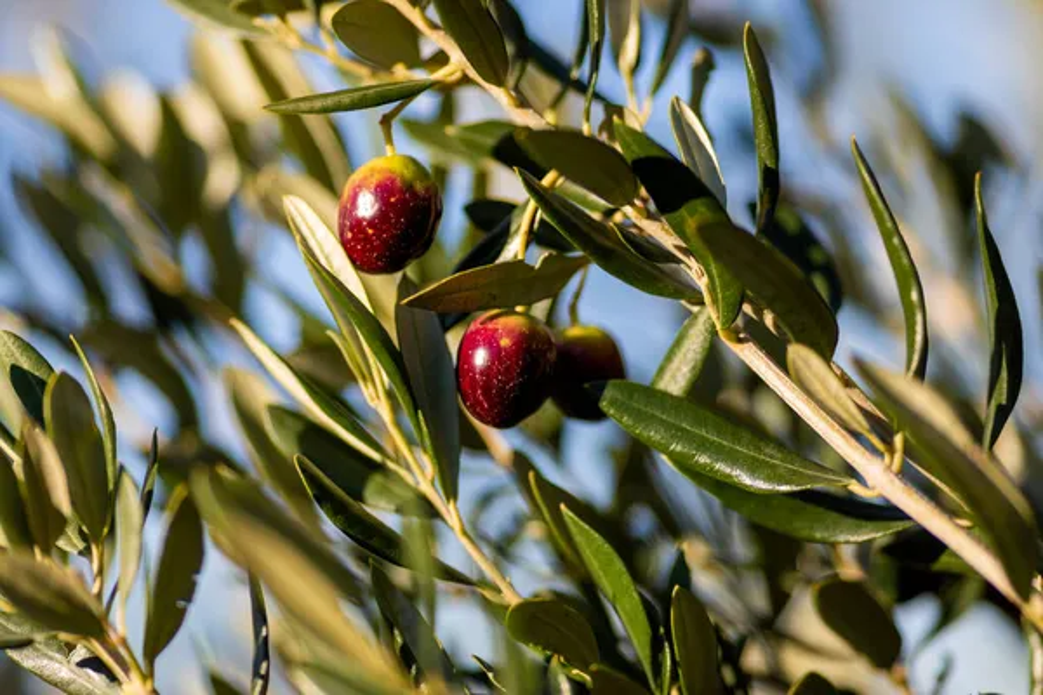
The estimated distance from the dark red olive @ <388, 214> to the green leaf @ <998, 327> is 0.113 m.
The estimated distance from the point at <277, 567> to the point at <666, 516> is 0.190 m.
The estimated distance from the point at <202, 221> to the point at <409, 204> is 0.118 m.
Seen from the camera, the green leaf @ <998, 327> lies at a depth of 0.310 m.
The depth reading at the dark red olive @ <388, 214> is 0.346 m.
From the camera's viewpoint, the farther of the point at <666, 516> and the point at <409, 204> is the point at <666, 516>.
